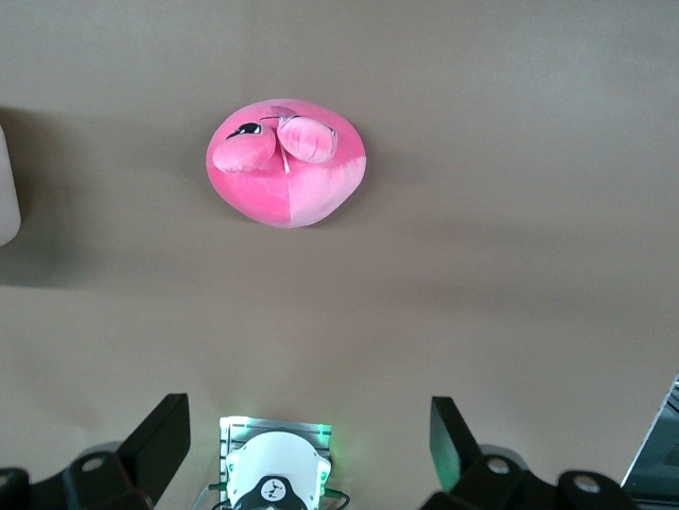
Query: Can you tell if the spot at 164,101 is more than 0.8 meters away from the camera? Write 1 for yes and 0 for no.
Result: 0
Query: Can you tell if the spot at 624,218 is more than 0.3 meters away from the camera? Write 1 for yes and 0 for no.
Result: 1
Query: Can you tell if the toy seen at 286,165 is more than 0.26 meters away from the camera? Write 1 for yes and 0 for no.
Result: 1
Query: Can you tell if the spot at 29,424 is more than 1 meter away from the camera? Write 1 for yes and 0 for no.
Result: 0
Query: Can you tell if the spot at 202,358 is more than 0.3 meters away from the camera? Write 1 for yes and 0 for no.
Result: 1
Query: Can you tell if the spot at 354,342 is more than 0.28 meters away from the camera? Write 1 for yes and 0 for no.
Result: 1
